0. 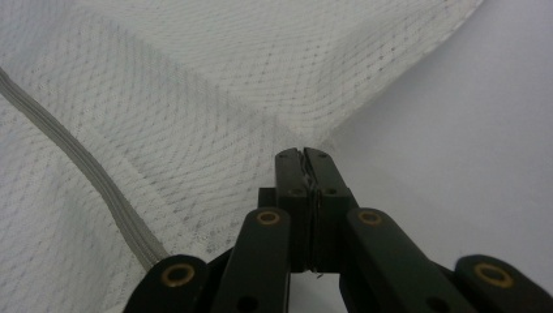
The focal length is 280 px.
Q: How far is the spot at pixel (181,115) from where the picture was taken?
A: It's 16.1 cm away.
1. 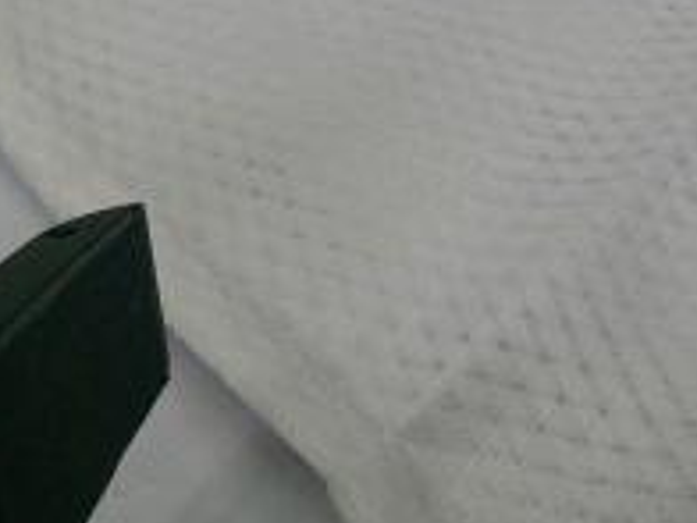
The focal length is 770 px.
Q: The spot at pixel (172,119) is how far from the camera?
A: Estimated at 16.6 cm.
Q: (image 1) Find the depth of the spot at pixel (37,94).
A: Around 17.3 cm.
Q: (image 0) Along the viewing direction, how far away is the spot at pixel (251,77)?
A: The camera is 15.8 cm from the spot at pixel (251,77).
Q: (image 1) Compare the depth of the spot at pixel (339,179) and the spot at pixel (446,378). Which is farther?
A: The spot at pixel (339,179) is more distant.
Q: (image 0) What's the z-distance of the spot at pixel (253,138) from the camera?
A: It's 14.2 cm away.
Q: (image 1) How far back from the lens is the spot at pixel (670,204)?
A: That's 14.8 cm.
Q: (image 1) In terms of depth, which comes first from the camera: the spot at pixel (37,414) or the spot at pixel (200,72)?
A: The nearer one is the spot at pixel (37,414).
